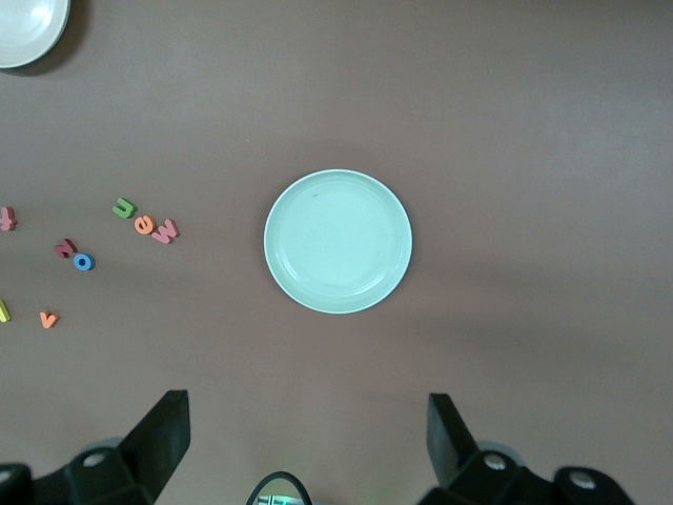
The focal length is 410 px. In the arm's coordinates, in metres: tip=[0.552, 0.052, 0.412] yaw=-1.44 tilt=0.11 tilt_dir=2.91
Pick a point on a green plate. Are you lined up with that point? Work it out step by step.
Green plate: at (338, 241)
Spot straight below the gripper: (339, 233)
Offset right in the picture ≈ -0.002 m
Offset up in the picture ≈ -0.011 m
Picture right, in the arm's axes = (cos(yaw), sin(yaw)) = (cos(-1.44), sin(-1.44)) = (0.130, -0.991)
Picture up, in the arm's axes = (-sin(yaw), cos(yaw)) = (0.991, 0.130)
Move = offset right × picture right + offset up × picture up = -0.002 × (0.130, -0.991) + (-0.011) × (0.991, 0.130) = (-0.011, 0.001) m
Goal = tip + move = (0.552, 0.052) + (-0.011, 0.001) = (0.541, 0.053) m
Distance to move = √((-0.011)² + 0.001²) = 0.011 m
Lined up (within 0.02 m)? 0.011 < 0.02, so yes
